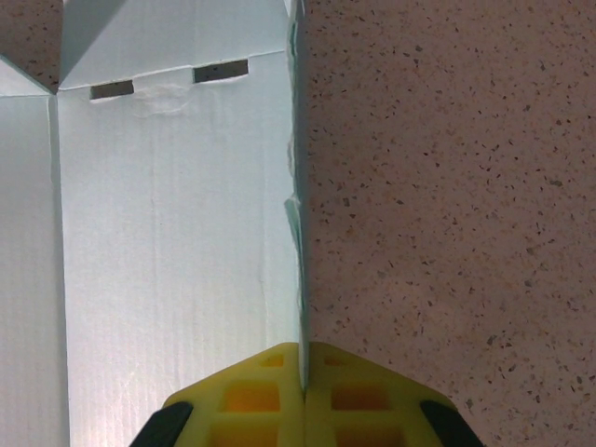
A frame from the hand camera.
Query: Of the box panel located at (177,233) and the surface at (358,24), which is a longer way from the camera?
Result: the surface at (358,24)
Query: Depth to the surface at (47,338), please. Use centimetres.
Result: around 14.9 cm
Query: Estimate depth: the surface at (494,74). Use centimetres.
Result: around 21.4 cm
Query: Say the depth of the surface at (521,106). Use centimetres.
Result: around 21.1 cm
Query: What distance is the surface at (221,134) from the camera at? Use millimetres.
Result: around 150 mm
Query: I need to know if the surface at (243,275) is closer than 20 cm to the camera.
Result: yes
